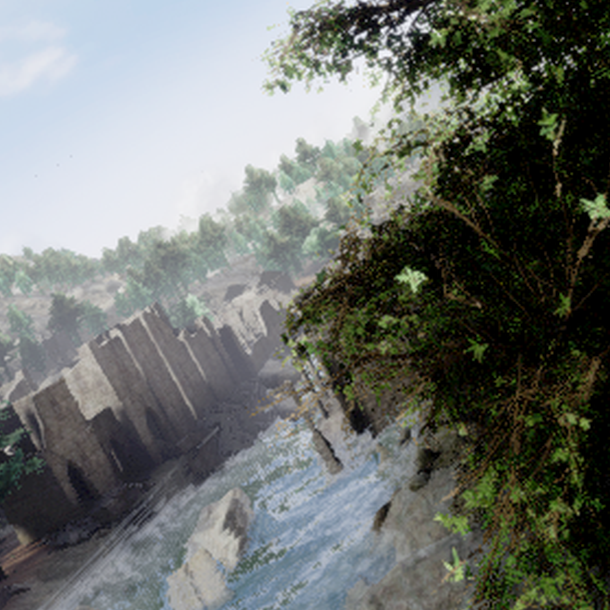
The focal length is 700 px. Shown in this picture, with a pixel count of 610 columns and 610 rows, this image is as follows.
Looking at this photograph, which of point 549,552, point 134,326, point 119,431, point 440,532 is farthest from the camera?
point 134,326

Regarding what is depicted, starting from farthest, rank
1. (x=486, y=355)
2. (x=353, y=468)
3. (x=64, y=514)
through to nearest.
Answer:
(x=64, y=514), (x=353, y=468), (x=486, y=355)

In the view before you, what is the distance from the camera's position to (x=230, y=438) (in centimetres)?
6612

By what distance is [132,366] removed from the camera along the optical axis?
67898mm

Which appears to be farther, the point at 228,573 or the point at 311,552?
the point at 228,573

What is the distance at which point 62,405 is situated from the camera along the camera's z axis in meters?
57.8

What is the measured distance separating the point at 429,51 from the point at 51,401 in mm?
55859

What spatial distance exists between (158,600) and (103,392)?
99.3 ft

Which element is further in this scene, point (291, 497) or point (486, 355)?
point (291, 497)

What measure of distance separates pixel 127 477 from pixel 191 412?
35.8 feet

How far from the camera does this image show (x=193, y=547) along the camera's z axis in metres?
40.1

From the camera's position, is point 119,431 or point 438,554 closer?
point 438,554

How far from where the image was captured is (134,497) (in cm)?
5743

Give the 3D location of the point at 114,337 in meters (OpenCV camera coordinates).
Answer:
(-18.03, 2.90, 67.33)

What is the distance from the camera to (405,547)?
26.2 m

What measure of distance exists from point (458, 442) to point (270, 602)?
34.7 ft

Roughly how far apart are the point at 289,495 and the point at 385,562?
16.7 meters

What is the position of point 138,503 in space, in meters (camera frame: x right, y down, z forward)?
(-12.90, 15.28, 56.48)

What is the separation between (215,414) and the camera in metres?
74.1

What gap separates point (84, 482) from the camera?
188ft

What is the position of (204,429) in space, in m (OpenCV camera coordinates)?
(-10.01, 12.23, 71.82)

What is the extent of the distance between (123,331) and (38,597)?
2786 centimetres

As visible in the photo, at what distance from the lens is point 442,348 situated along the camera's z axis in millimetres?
4323
